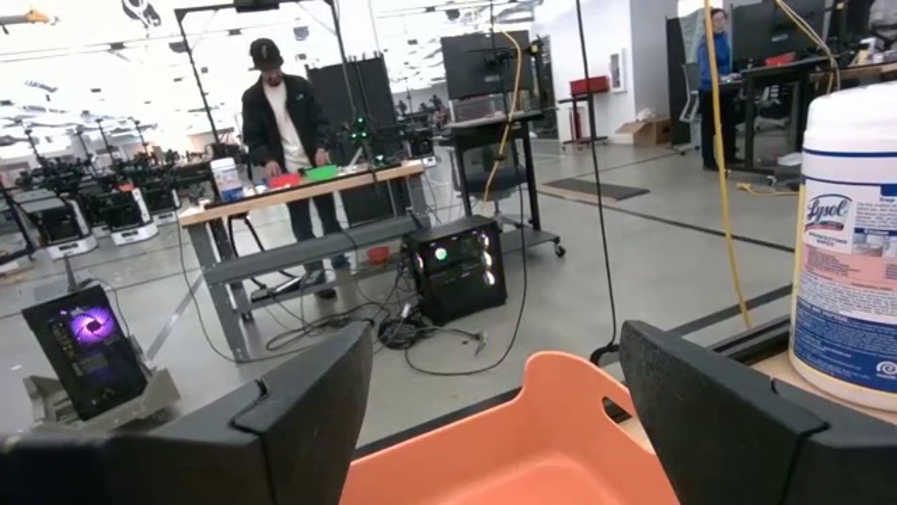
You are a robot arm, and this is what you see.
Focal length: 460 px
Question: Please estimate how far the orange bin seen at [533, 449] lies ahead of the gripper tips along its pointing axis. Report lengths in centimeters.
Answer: 15.3 cm

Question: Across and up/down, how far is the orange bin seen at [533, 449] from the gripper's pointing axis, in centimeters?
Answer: 4.5 cm right; 17.7 cm down

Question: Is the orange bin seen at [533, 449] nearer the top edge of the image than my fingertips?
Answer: no

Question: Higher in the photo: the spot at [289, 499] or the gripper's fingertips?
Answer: the gripper's fingertips

